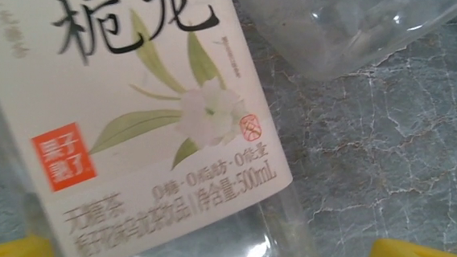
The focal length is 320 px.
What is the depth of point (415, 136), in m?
0.134
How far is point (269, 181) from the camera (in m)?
0.077
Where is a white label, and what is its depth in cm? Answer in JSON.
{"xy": [154, 104], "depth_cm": 7.0}
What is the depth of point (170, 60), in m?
0.071
